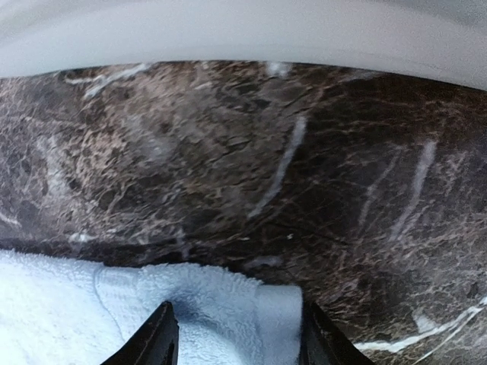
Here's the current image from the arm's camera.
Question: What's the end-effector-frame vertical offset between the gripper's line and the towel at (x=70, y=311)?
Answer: According to the wrist camera, the towel sits relative to the claw's center line at 1.8 cm down.

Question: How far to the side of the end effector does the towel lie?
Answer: I need to move sideways to line up with the towel, and the move is 8.6 cm left.

